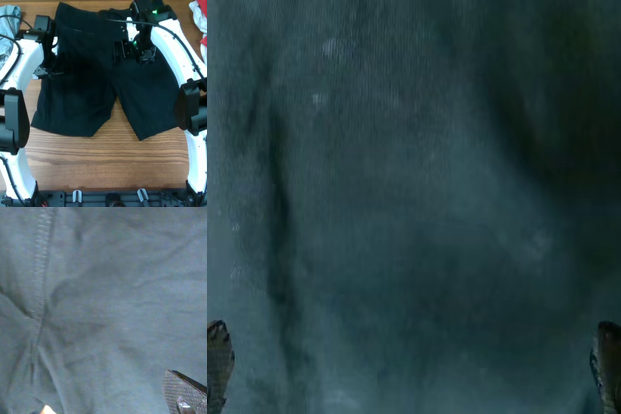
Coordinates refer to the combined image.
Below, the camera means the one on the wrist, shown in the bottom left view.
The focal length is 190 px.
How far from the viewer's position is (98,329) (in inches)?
6.76

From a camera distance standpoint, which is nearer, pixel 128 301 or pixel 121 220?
pixel 121 220

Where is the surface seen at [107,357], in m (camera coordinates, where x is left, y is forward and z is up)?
(-0.003, 0.181, -0.045)

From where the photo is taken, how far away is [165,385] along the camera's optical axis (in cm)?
9.9

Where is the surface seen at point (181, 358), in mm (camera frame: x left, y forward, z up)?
(-65, 168, -41)

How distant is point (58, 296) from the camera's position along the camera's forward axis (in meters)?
0.17

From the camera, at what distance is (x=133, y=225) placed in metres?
0.14

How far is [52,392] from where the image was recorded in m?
0.21

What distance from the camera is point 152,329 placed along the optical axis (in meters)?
0.16

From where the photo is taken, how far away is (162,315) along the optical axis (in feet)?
0.52

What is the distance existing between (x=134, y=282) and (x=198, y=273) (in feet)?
0.15

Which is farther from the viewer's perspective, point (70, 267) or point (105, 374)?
point (105, 374)

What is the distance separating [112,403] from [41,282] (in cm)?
14.4

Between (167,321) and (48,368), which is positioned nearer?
(167,321)

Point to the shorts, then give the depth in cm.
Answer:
(41, 275), 16.3 cm

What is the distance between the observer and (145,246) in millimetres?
142

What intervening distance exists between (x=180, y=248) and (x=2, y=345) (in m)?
0.20

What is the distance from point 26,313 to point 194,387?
0.15m
